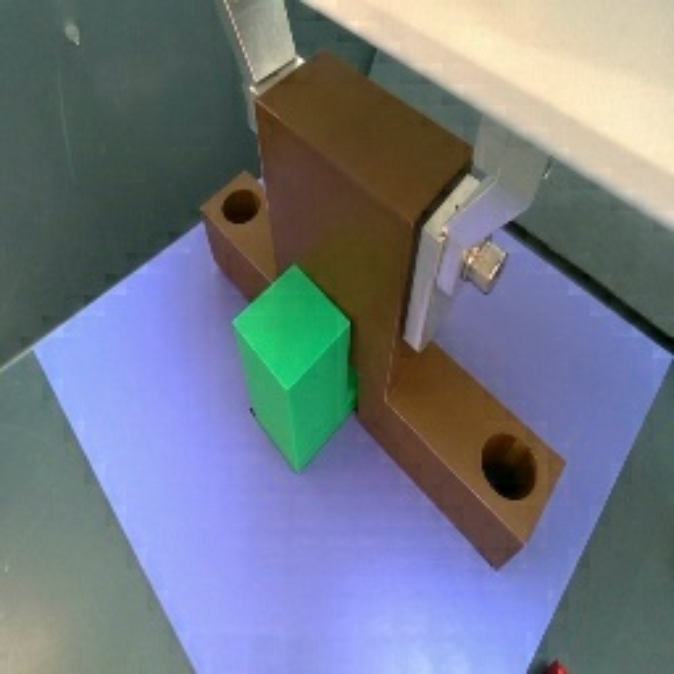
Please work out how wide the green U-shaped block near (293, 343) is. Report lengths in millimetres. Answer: It measures about 61 millimetres.
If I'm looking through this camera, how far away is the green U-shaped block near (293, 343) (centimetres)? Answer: About 14.2 centimetres.
